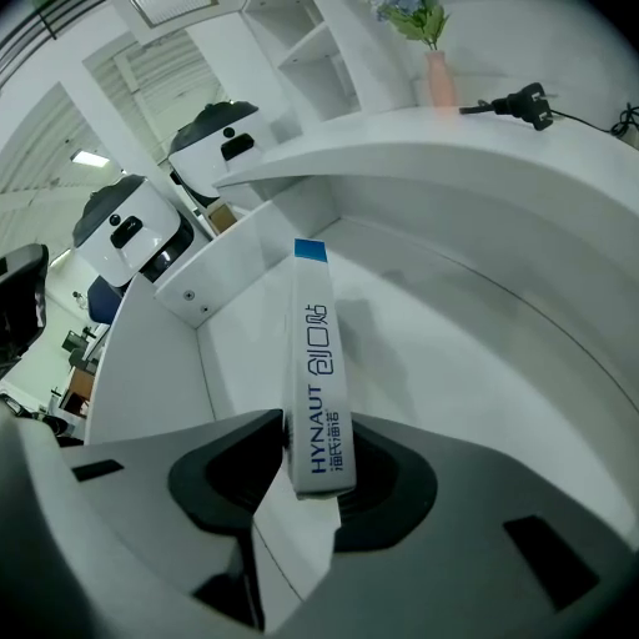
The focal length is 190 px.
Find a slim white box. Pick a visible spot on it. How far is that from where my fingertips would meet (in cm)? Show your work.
Where the fingertips would meet: pixel (292, 407), depth ~ 10.7 cm
Slim white box: pixel (322, 469), depth ~ 6.5 cm
Forward = object depth - fingertip depth = 6.5 - 10.7 = -4.2 cm
Right of the fingertips ~ 1.5 cm
Down from the fingertips ~ 1.0 cm
Distance = sqrt(forward**2 + right**2 + down**2) = sqrt((-4.2)**2 + 1.5**2 + 1.0**2) = 4.6 cm
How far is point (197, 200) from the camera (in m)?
0.810
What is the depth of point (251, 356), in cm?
19.5
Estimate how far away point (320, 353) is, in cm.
9.6
